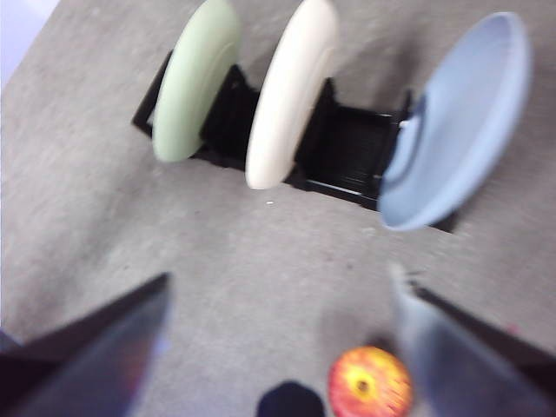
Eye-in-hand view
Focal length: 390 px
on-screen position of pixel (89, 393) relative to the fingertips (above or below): below
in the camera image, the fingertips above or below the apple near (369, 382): above
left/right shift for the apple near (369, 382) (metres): right by 0.013
